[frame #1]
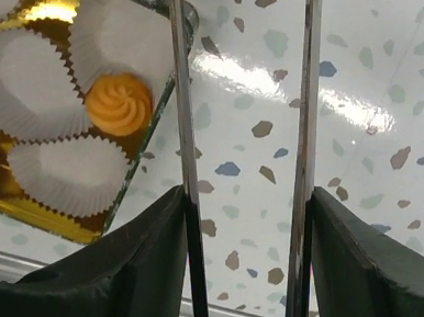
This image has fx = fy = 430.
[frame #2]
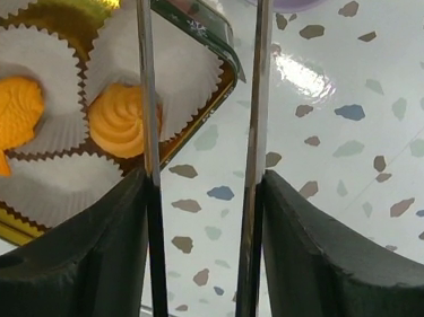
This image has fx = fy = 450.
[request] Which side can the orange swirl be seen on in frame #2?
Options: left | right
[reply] left
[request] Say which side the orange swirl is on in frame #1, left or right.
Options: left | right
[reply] left
